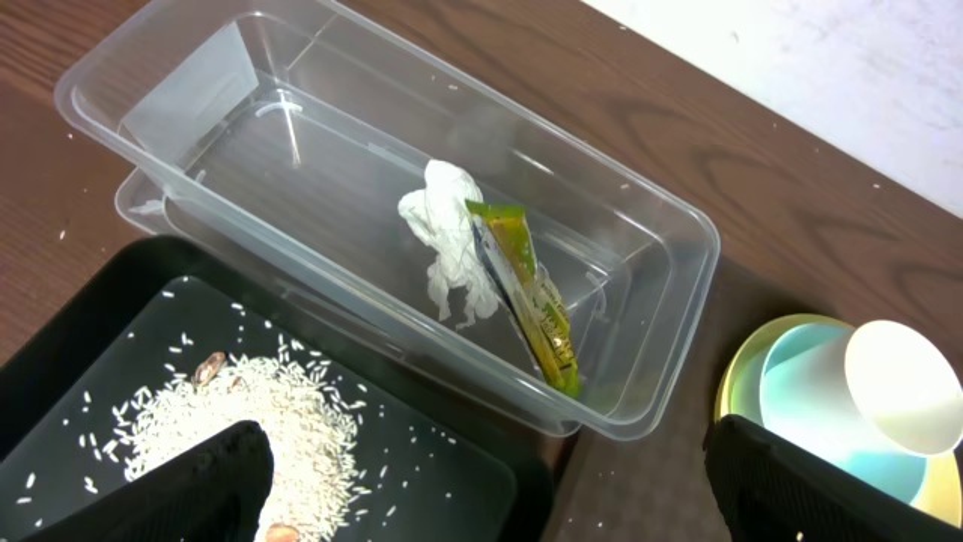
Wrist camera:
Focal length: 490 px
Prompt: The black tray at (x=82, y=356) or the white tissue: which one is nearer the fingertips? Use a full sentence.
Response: Out of the black tray and the white tissue, the TCP is closer to the white tissue.

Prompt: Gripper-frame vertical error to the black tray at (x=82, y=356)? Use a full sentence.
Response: The up/down move of the end effector in its own frame that lines it up with the black tray at (x=82, y=356) is 0.089 m down.

